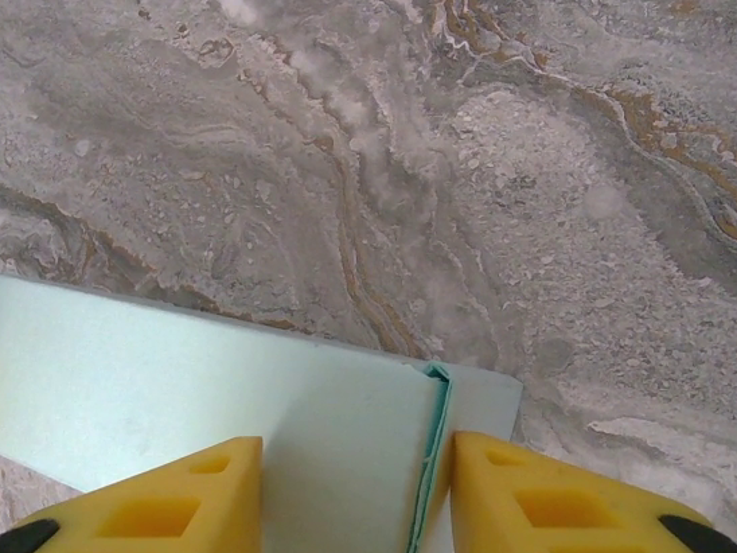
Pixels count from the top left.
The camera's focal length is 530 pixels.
Query: depth from camera for the spot at pixel <514, 27>
Result: about 20.4 centimetres
Query: What is the distance between the camera and the spot at pixel <245, 372>?
Result: about 9.9 centimetres
Query: Please tell me the depth of the spot at pixel <57, 195> as seen from the camera.
Result: about 28.3 centimetres
